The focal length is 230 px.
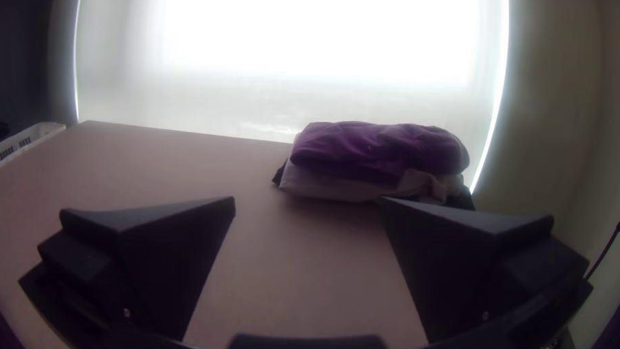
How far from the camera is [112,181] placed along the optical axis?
0.317m

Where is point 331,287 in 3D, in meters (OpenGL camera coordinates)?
(0.022, -0.117, -0.221)

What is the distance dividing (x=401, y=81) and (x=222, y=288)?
2.107 feet

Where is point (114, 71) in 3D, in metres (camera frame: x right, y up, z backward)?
(-0.803, 0.385, -0.629)

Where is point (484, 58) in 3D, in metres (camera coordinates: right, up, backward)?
(0.556, 0.341, -0.515)

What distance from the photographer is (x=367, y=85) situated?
0.606m

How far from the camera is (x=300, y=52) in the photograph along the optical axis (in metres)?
0.582

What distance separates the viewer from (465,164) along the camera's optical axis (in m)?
0.315

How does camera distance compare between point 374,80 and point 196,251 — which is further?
point 374,80

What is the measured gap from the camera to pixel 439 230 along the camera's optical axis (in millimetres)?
64

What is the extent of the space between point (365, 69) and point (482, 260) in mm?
635

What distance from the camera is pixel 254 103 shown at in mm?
654

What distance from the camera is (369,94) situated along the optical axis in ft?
2.025

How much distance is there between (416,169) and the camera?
0.315m

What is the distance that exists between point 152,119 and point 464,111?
3.551ft

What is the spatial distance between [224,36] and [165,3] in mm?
297

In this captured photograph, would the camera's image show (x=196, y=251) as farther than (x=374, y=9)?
No

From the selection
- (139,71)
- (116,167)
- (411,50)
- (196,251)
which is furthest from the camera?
(139,71)

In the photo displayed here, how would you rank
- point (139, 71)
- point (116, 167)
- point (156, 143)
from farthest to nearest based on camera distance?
point (139, 71) > point (156, 143) > point (116, 167)

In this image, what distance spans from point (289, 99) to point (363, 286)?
1.793 ft

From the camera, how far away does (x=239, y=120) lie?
67.9 centimetres

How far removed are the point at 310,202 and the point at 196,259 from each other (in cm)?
28.5

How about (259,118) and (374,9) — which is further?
(259,118)
